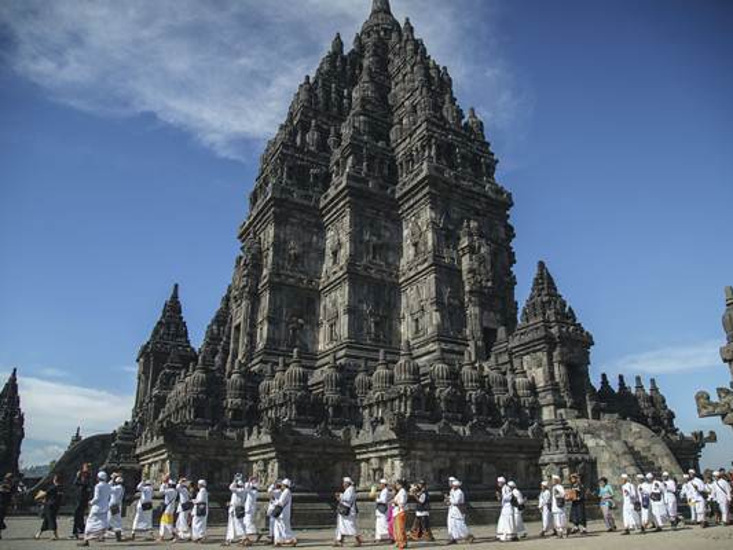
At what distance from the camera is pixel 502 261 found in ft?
136

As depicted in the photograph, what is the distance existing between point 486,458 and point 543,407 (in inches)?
237

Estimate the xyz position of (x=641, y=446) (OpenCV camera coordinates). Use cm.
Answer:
(1231, 765, 2475)

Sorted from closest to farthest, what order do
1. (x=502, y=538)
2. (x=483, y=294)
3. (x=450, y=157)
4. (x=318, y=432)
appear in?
(x=502, y=538) < (x=318, y=432) < (x=483, y=294) < (x=450, y=157)

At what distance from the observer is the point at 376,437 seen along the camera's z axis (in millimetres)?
24092

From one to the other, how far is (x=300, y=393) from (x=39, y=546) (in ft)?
44.1

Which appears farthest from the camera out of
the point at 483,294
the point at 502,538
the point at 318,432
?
the point at 483,294

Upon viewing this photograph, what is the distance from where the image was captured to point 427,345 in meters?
36.0

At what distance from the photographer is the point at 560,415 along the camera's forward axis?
27.3 m

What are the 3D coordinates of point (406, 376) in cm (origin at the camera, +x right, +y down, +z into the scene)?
(183, 463, 2562)

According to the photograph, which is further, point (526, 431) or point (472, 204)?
point (472, 204)

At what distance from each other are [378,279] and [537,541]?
24618mm

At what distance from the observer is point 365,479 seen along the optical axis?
24870mm

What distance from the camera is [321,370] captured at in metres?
36.9

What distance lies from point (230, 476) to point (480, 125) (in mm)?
35002

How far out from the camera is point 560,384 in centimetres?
2955

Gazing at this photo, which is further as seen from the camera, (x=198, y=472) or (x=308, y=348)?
(x=308, y=348)

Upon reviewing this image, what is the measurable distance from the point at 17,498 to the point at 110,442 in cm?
824

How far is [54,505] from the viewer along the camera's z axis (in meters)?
17.4

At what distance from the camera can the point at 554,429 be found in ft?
84.9

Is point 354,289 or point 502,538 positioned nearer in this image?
point 502,538

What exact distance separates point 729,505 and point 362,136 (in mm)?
33425

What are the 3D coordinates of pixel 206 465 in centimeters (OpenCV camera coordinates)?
(-744, 888, 2629)
